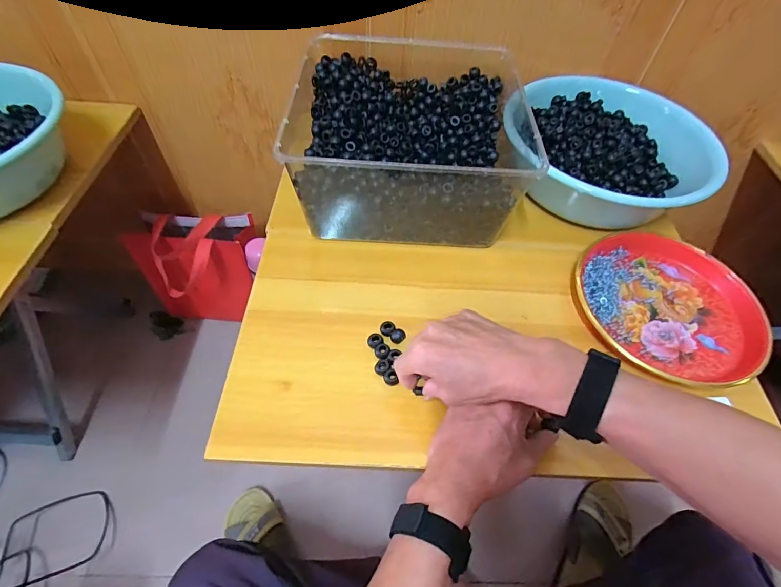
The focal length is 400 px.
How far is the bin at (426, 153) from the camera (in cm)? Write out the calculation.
Edges: (272, 148), (543, 148)
Physical span ≈ 38.3 cm
Apparent span = 543 - 272 = 271 px
Distance = focal length * physical span / apparent span = 400 * 38.3 / 271 = 56.5 cm
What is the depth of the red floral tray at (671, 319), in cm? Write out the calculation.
Edges: (576, 262), (770, 358)
Physical span ≈ 26.7 cm
Apparent span = sqrt((770 - 576)^2 + (358 - 262)^2) = 216 px
Distance = focal length * physical span / apparent span = 400 * 26.7 / 216 = 49.4 cm
